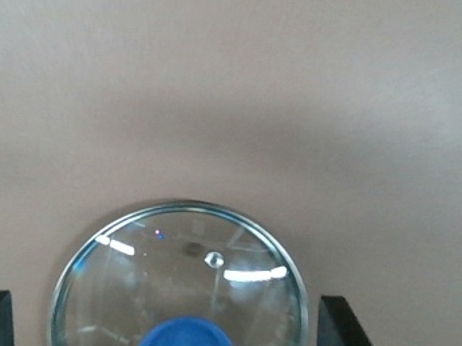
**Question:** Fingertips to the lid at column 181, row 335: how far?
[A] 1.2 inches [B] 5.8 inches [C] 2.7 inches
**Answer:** [B]

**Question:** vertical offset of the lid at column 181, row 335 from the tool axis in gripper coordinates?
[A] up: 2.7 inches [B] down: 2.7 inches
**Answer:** [B]

